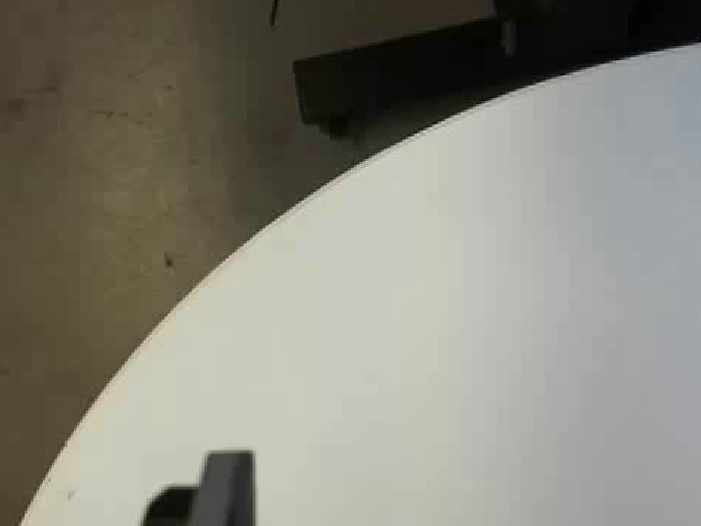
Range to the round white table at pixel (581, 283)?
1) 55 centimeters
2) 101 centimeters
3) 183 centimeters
1)
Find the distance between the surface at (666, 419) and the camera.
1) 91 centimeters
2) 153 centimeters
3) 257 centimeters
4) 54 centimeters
4)
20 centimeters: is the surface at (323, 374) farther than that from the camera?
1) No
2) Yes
2)
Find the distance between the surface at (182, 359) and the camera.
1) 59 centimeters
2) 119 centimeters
1)
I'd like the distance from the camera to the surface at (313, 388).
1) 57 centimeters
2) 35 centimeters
1)
